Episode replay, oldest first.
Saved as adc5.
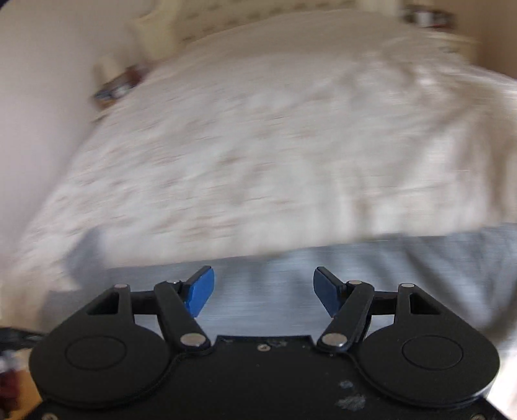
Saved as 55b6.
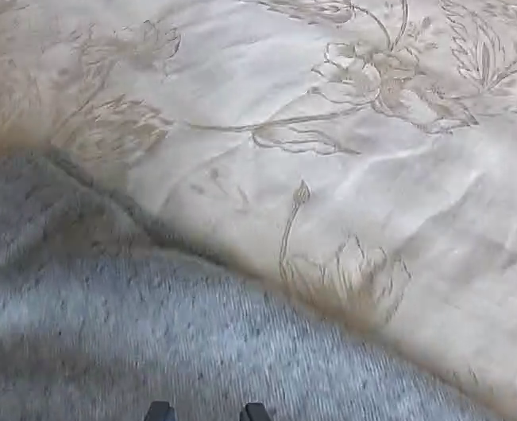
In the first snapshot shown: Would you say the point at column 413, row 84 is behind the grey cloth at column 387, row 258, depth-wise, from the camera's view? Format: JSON {"value": true}
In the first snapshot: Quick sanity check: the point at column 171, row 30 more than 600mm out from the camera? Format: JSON {"value": true}
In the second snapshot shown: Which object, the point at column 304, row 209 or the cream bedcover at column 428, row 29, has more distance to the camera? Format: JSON {"value": "cream bedcover at column 428, row 29"}
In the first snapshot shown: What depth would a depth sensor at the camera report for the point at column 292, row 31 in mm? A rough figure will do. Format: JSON {"value_mm": 920}
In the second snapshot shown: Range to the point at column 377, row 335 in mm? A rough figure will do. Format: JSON {"value_mm": 240}
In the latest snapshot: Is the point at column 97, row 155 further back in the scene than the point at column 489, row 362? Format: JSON {"value": true}
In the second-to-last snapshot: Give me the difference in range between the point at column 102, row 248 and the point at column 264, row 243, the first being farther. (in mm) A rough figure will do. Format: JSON {"value_mm": 110}
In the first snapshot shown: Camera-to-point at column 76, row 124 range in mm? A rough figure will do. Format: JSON {"value_mm": 1374}
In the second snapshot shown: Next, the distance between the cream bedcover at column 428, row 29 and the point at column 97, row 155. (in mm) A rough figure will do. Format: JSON {"value_mm": 220}
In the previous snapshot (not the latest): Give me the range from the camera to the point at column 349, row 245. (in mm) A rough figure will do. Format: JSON {"value_mm": 272}
